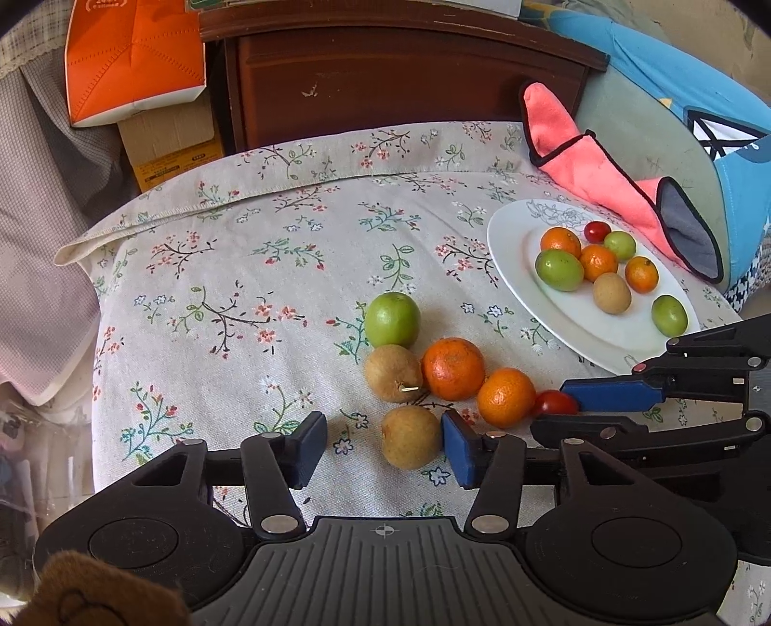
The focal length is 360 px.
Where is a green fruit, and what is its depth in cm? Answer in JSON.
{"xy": [391, 320], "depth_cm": 18.5}
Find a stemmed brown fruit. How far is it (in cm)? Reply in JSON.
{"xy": [393, 372], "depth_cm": 17.0}
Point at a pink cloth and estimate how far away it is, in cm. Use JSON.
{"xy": [603, 173], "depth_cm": 35.8}
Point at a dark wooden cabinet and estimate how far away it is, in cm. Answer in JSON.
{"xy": [386, 77], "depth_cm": 29.7}
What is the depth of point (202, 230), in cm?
26.1
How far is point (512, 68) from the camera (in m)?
0.32
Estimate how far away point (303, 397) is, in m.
0.18
